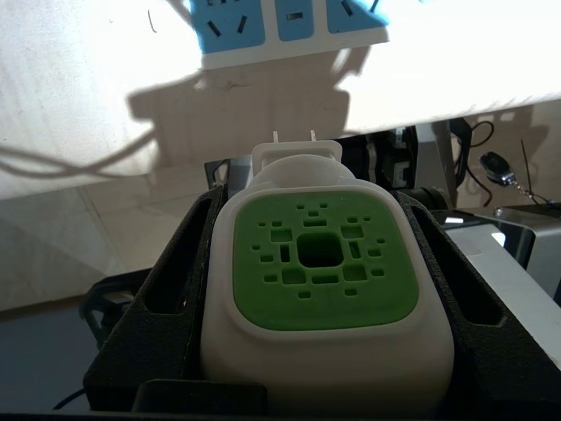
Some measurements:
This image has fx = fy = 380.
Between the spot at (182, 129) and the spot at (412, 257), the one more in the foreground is the spot at (412, 257).
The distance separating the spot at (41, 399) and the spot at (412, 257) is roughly 50.5 in.
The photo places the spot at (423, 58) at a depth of 9.2 in.
